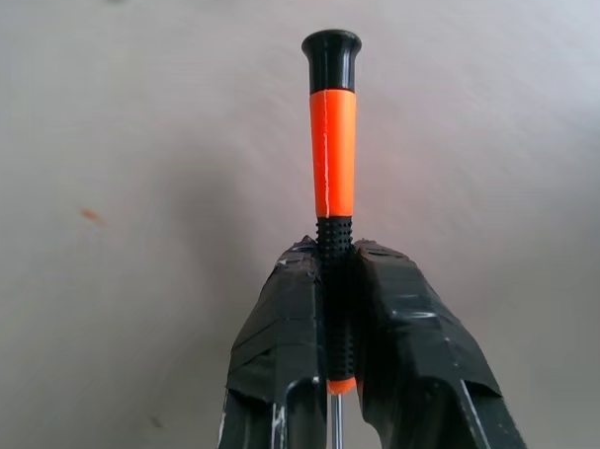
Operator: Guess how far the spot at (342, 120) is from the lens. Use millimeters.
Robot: about 89 millimeters
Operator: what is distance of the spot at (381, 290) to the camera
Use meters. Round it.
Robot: about 0.07 meters
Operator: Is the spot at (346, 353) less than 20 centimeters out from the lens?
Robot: yes
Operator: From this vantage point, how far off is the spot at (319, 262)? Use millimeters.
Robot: about 88 millimeters
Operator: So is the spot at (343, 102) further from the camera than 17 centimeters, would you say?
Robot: no
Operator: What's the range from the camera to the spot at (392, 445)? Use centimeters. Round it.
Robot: about 6 centimeters
